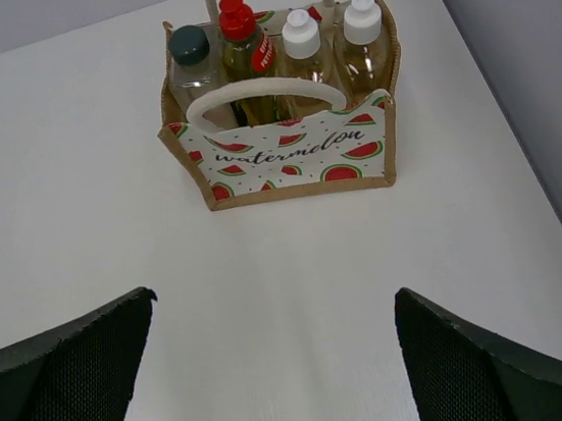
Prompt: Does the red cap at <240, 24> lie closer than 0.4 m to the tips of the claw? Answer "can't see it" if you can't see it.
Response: Yes.

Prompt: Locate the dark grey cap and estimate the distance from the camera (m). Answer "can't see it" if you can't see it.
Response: <191, 50>, 0.343 m

